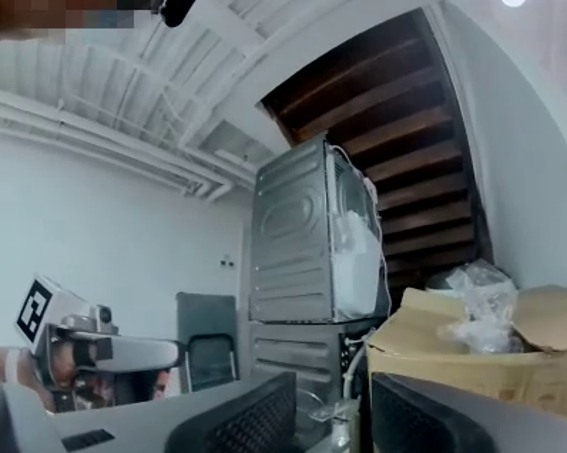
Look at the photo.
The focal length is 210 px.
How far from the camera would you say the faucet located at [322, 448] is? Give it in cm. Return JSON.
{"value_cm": 25.8}
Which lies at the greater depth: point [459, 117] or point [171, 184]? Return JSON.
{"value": "point [171, 184]"}
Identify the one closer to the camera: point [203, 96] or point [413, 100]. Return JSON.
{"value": "point [413, 100]"}
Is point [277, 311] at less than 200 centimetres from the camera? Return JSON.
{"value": true}
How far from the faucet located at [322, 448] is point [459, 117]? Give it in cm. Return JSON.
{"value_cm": 190.9}
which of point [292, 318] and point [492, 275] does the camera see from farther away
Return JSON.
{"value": "point [292, 318]"}
